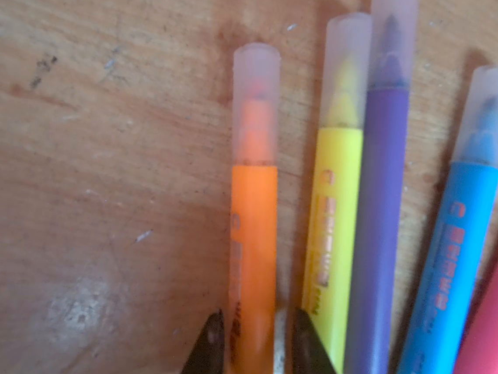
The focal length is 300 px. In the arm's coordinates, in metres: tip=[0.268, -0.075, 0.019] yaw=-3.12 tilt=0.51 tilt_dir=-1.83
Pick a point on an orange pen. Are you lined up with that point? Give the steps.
Orange pen: at (249, 362)
Going straight down, the gripper lands at: (250, 330)
Offset right in the picture ≈ -0.001 m
Offset up in the picture ≈ -0.007 m
Picture right, in the arm's axes = (cos(yaw), sin(yaw)) = (cos(-3.12), sin(-3.12)) = (-1.000, -0.022)
Picture up, in the arm's axes = (-sin(yaw), cos(yaw)) = (0.022, -1.000)
Move = offset right * picture right + offset up * picture up = -0.001 * (-1.000, -0.022) + (-0.007) * (0.022, -1.000) = (0.001, 0.007) m
New position = tip + move = (0.268, -0.075) + (0.001, 0.007) = (0.269, -0.068) m
Distance to move = sqrt(0.001^2 + 0.007^2) = 0.007 m
Lined up (within 0.02 m)? 0.007 < 0.02, so yes
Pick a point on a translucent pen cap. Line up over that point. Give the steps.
Translucent pen cap: at (488, 119)
Going straight down, the gripper lands at: (250, 330)
Offset right in the picture ≈ 0.085 m
Offset up in the picture ≈ 0.065 m
Picture right, in the arm's axes = (cos(yaw), sin(yaw)) = (cos(-3.12), sin(-3.12)) = (-1.000, -0.022)
Picture up, in the arm's axes = (-sin(yaw), cos(yaw)) = (0.022, -1.000)
Move = offset right * picture right + offset up * picture up = 0.085 * (-1.000, -0.022) + 0.065 * (0.022, -1.000) = (-0.084, -0.067) m
New position = tip + move = (0.268, -0.075) + (-0.084, -0.067) = (0.184, -0.142) m
Distance to move = sqrt((-0.084)^2 + (-0.067)^2) = 0.107 m
Lined up before the move (within 0.02 m)? 0.107 >= 0.02, so no
